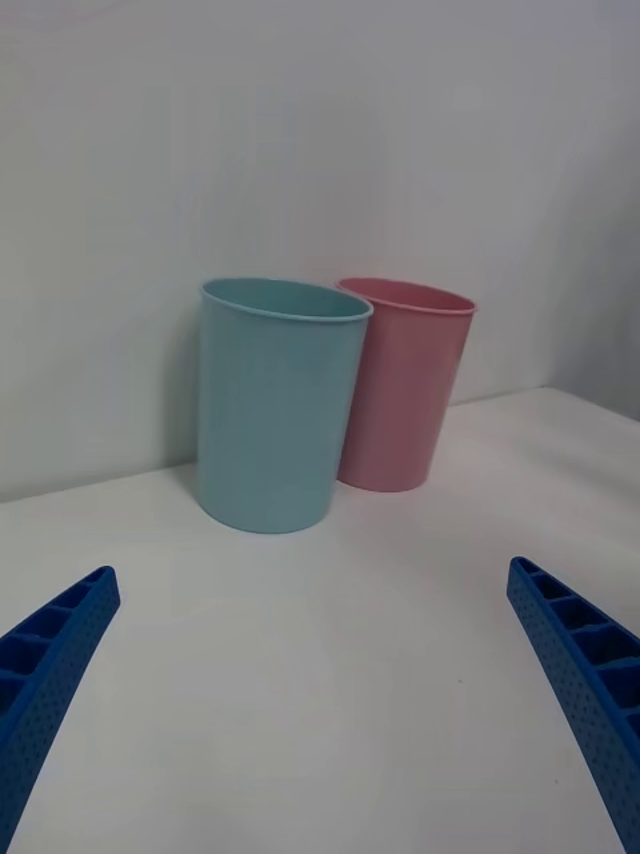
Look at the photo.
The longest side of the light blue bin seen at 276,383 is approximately 265 mm.
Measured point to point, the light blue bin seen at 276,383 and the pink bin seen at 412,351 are 170 mm apart.
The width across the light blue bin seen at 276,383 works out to 140 mm.
